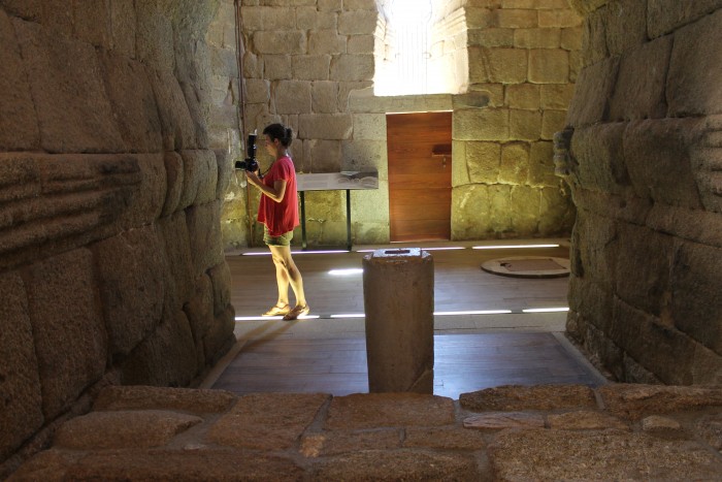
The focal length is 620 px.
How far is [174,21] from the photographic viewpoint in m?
3.32

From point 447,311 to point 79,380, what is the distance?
10.5 ft

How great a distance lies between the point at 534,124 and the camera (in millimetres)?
7930

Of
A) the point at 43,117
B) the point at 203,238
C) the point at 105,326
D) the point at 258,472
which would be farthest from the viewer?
the point at 203,238

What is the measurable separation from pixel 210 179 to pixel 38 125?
1.85 metres

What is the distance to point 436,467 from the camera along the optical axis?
1503mm

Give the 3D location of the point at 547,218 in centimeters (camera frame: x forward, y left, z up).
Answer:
(812, -244, 30)

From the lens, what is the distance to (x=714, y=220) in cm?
234

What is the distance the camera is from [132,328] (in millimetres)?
2449

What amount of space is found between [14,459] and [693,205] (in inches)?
99.1

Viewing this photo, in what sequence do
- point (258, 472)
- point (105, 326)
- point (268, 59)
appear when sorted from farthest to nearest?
point (268, 59) > point (105, 326) > point (258, 472)

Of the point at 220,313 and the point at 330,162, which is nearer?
the point at 220,313

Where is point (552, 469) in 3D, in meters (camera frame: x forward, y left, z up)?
(1.49, -0.46, -0.55)

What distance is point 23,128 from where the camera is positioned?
1.69 meters

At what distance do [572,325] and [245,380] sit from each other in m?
2.11

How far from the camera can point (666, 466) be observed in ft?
4.89

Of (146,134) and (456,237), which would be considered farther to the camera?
(456,237)

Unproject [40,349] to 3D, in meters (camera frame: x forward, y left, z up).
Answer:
(1.73, 0.89, -0.30)

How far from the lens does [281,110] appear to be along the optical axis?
7898mm

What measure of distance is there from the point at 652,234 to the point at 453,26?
18.6 feet

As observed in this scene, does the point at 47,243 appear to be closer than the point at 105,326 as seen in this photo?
Yes

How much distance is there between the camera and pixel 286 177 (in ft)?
14.3

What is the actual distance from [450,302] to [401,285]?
8.46ft
